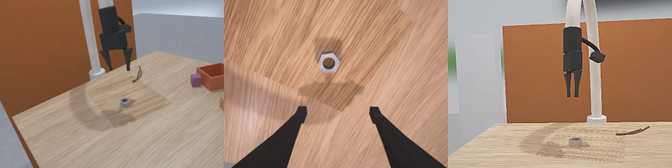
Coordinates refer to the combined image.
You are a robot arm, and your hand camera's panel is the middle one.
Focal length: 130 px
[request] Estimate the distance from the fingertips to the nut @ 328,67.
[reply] Something like 5.7 inches.
